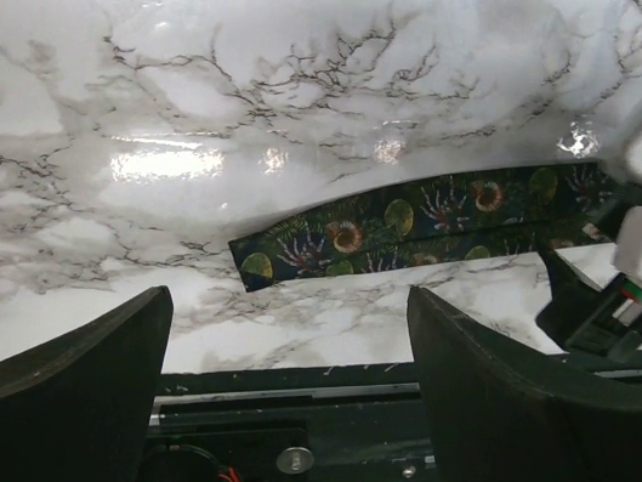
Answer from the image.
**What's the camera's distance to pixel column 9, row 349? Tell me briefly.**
31.2 centimetres, roughly.

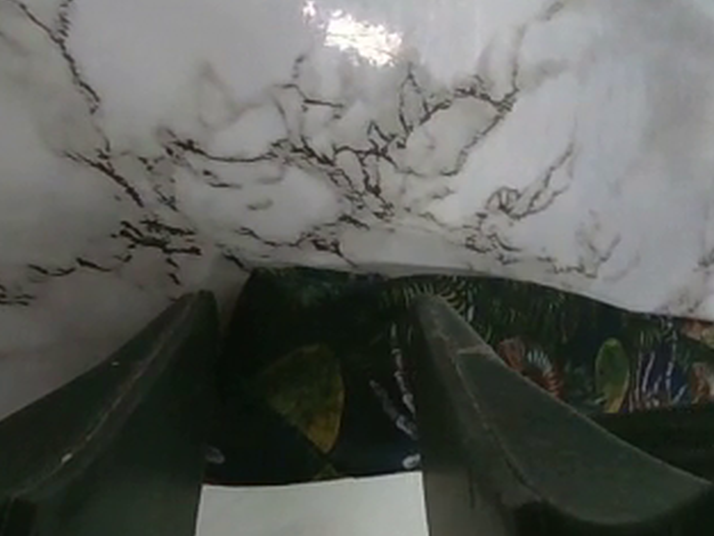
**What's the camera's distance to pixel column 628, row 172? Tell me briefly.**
21.6 centimetres, roughly.

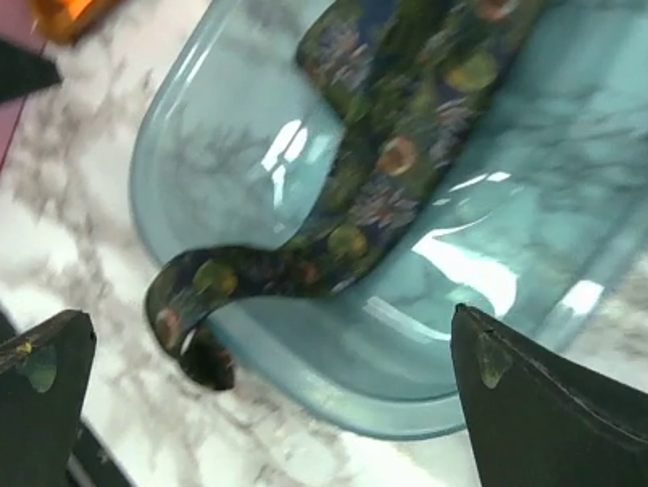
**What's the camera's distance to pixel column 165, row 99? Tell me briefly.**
34.3 centimetres, roughly.

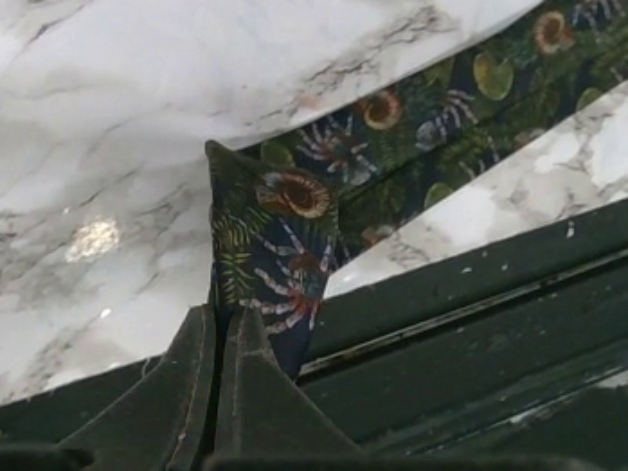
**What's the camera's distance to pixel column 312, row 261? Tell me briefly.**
17.1 centimetres, roughly.

